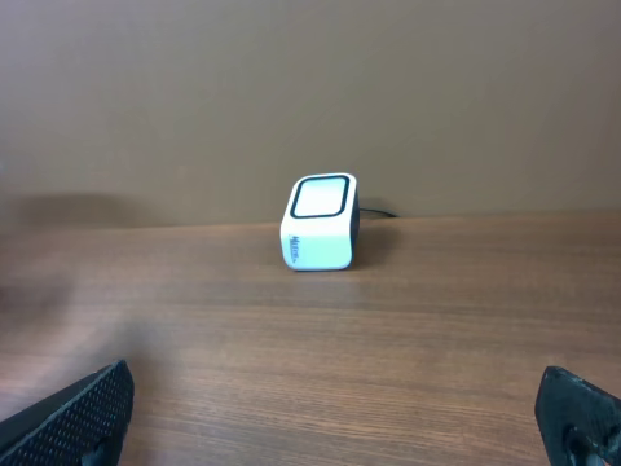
Q: checking depth order, point (239,370) or point (537,372) nearer the camera?
A: point (537,372)
Q: What's the straight distance from point (597,250) over to point (537,372)? Measure in centimetres. Digits only.
A: 22.2
Q: How far away does point (597,250) sit from the point where this was shot? Measure in centimetres. Digits only.
A: 46.0
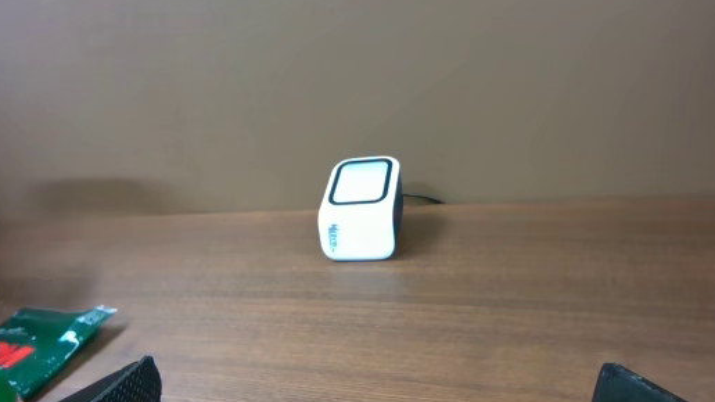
Q: checking depth order, point (87,215) or point (424,149) nearer the camera?
A: point (424,149)
Q: What's the straight distance from point (87,215) over to point (628,397)? Measure in centimetres. Digits only.
A: 95.2
Q: How far away does point (532,387) sit from the point where this was shot? Measure in centimetres. Digits only.
A: 31.4
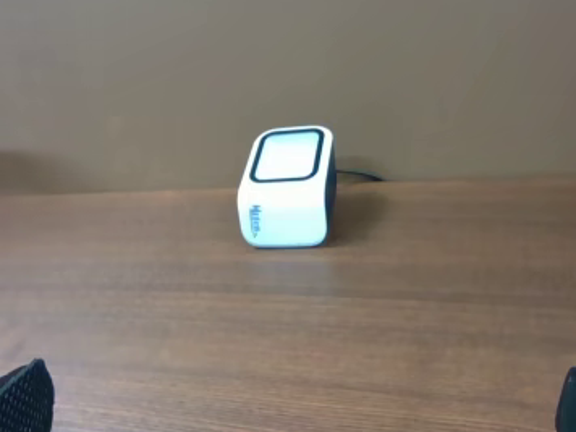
Q: checking depth order, point (39,322) or point (38,411) nearer the camera?
A: point (38,411)
Q: What's the straight distance from point (39,322) over to point (495,387)? Measure in centimetres. Digits only.
A: 39.1
Q: How far away does point (180,264) sit from the point where this was shot? Measure in centimetres. Digits only.
A: 54.3
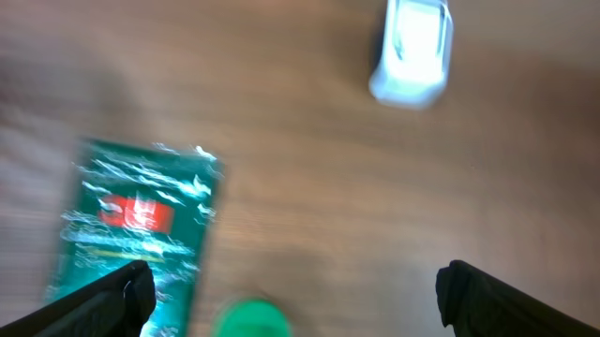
Q: checking depth order, point (487,29) or point (190,98) nearer the camera?
A: point (190,98)
Q: What's the straight distance from point (176,28) over to point (487,29)? Measure in centimetres. Digits only.
A: 50.0
Q: How far away does point (552,207) sit from the point where this was shot? Measure in centimetres. Digits only.
A: 46.6
